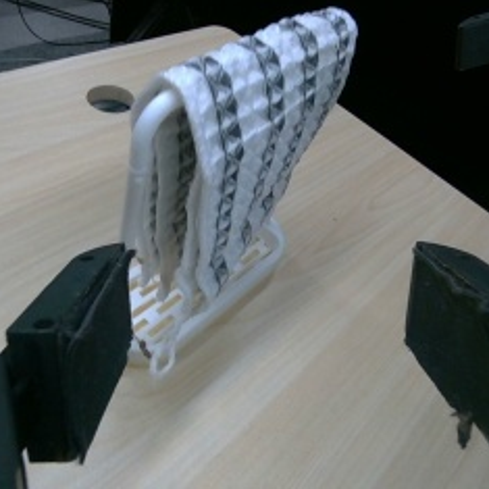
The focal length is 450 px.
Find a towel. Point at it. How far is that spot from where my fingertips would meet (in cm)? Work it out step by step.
Where the fingertips would meet: pixel (273, 269), depth ≈ 11.4 cm
Towel: pixel (259, 88), depth ≈ 18.9 cm
Ahead = object depth - fingertip depth = 18.9 - 11.4 = 7.5 cm
Right of the fingertips ≈ 0.0 cm
Down from the fingertips ≈ -7.1 cm
Distance = sqrt(ahead^2 + right^2 + down^2) = sqrt(7.5^2 + 0.0^2 + (-7.1)^2) = 10.3 cm
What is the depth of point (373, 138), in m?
0.538
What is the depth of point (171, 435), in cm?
27.1
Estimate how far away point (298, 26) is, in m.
0.213
